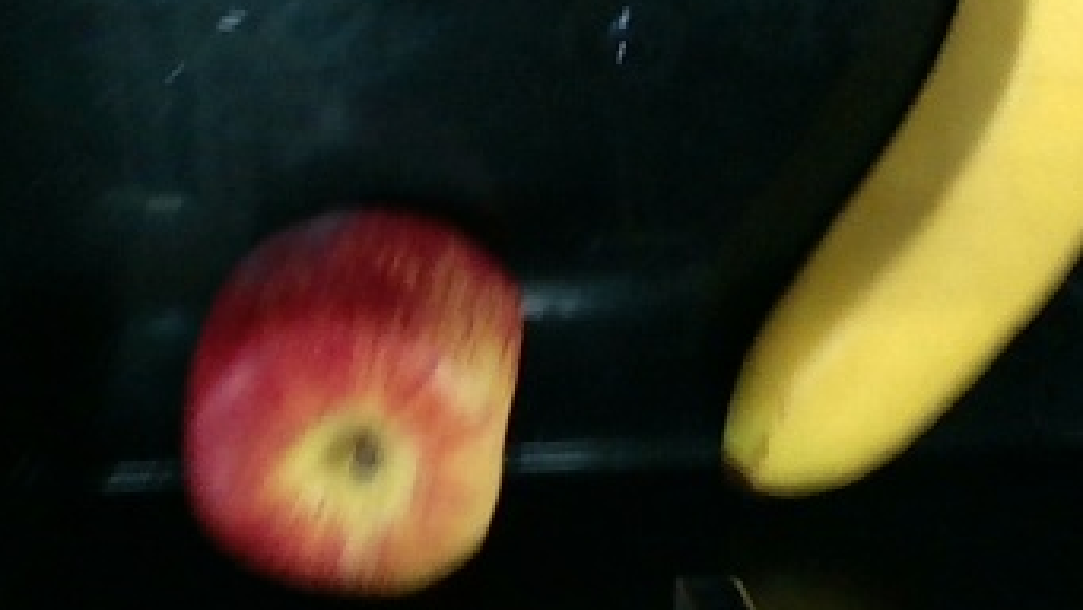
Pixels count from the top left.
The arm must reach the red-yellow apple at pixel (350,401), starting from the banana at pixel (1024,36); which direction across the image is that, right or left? left
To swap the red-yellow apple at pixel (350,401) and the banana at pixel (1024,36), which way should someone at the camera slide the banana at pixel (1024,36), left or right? left
